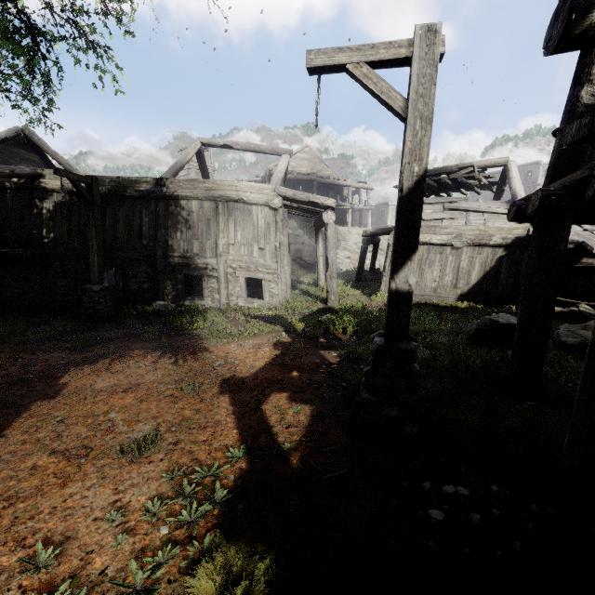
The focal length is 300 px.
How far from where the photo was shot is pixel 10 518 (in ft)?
8.80

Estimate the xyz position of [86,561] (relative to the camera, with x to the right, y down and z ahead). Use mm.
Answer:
(-1620, 2035, 2289)

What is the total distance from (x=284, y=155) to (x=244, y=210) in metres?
5.57

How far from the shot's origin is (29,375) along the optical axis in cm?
585

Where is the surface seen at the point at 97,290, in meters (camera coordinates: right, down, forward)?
(-6.76, -0.24, 10.04)

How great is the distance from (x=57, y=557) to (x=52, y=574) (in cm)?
14

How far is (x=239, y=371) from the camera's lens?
6.00 metres

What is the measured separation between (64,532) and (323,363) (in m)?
4.64

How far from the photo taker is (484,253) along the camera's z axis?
1187 centimetres

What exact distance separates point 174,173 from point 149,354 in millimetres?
9064

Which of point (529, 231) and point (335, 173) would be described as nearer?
point (529, 231)

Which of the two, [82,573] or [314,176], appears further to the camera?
[314,176]

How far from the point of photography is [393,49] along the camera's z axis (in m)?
3.40

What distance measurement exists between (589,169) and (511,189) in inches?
478

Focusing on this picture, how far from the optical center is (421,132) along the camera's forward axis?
11.1 ft

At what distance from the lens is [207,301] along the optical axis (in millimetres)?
12117

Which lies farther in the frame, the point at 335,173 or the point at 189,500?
the point at 335,173

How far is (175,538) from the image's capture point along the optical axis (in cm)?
245

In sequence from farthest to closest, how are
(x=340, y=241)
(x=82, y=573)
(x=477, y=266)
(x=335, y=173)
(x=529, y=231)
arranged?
(x=335, y=173) → (x=340, y=241) → (x=477, y=266) → (x=529, y=231) → (x=82, y=573)

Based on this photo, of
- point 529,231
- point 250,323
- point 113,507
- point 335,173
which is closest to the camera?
point 113,507

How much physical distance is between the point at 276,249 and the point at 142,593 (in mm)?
10763

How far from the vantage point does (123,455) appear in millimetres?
3551

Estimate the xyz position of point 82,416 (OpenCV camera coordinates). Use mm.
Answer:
(-3171, 1760, 4383)
